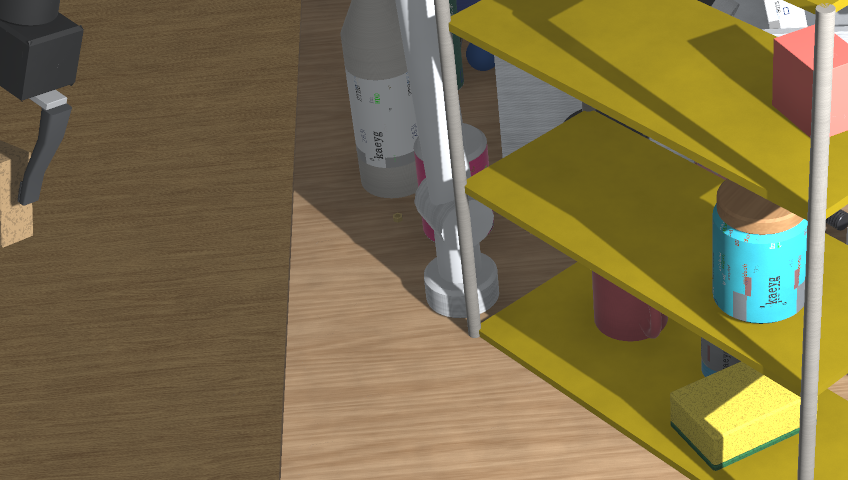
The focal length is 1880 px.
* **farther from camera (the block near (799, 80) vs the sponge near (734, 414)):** the sponge
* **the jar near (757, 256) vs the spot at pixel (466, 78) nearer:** the jar near (757, 256)
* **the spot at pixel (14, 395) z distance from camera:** 303 centimetres
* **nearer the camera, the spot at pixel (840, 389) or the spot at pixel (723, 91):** the spot at pixel (723, 91)
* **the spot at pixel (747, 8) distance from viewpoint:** 224 centimetres
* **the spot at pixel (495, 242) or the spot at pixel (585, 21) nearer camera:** the spot at pixel (585, 21)
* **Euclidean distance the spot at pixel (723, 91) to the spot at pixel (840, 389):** 37 centimetres
